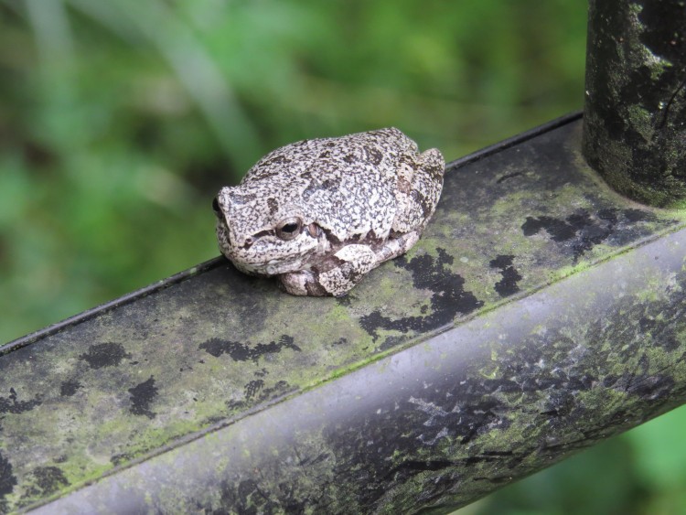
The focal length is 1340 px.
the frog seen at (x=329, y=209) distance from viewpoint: 228 millimeters
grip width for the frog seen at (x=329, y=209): 26 millimeters
